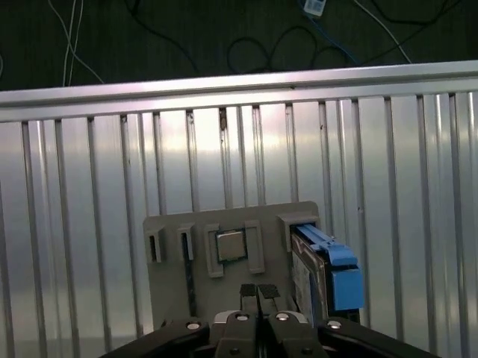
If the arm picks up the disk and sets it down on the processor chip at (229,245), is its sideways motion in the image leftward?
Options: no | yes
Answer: yes
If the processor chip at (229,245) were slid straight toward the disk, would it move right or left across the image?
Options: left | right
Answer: right
